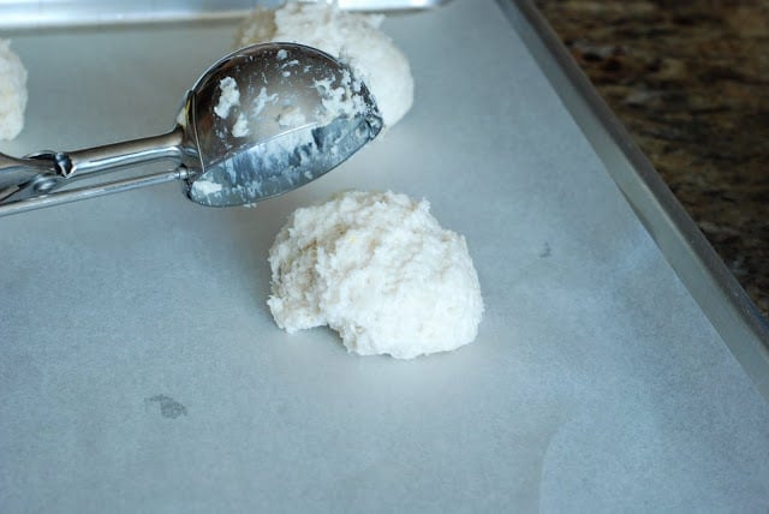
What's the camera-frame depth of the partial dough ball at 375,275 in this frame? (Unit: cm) 44.6 centimeters
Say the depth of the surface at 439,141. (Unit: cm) 53.3 centimeters
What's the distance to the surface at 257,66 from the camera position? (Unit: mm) 457 millimeters
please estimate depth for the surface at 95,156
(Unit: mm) 424 millimeters
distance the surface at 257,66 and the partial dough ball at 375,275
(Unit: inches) 2.8 inches
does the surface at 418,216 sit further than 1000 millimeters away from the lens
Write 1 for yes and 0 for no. 0
